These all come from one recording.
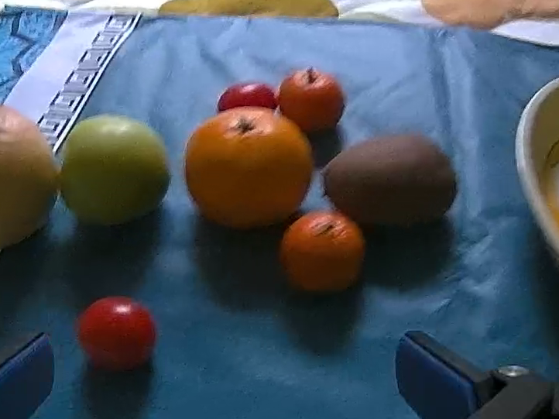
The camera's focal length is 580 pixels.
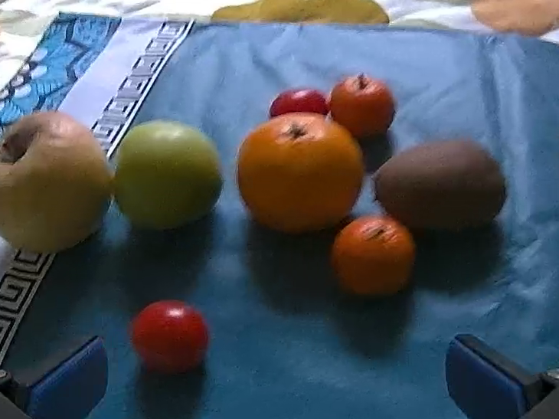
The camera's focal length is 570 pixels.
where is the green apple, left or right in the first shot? Left.
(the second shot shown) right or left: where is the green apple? Left.
